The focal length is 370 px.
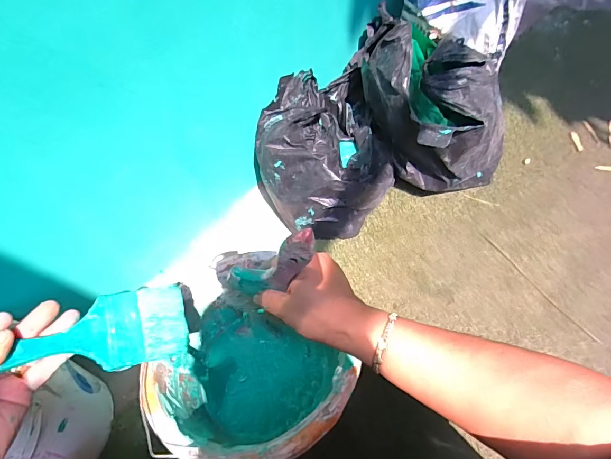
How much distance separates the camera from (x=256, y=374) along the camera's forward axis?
53.0 cm

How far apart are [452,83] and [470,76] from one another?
3.3 centimetres

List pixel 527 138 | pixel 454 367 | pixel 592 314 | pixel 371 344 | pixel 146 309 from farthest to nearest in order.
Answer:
pixel 527 138, pixel 592 314, pixel 146 309, pixel 371 344, pixel 454 367

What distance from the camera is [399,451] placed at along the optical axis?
51.9 cm

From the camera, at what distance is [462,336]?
0.304 m

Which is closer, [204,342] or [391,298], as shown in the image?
[204,342]

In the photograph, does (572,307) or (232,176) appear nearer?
(572,307)

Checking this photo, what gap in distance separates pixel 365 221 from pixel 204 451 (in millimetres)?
496

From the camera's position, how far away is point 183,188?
701 millimetres

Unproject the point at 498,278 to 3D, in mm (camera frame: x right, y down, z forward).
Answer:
(347, 88, 665)

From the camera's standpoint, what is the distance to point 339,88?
0.812 metres

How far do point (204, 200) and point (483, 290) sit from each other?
547 mm

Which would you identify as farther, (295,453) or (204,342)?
(204,342)

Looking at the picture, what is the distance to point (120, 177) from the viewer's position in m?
0.610

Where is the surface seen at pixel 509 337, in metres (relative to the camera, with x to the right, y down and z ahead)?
(0.330, 0.174, 0.600)

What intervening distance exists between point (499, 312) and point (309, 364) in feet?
1.113

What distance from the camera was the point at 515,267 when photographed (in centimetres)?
67.3

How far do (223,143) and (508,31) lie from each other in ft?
1.919

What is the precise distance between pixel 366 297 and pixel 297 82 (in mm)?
430

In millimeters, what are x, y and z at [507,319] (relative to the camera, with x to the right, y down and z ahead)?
(337, 149, 617)

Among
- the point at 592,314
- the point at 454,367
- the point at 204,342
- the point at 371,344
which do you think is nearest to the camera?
the point at 454,367

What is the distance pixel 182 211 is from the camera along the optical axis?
708 millimetres

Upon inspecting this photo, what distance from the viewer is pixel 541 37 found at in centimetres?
120.8
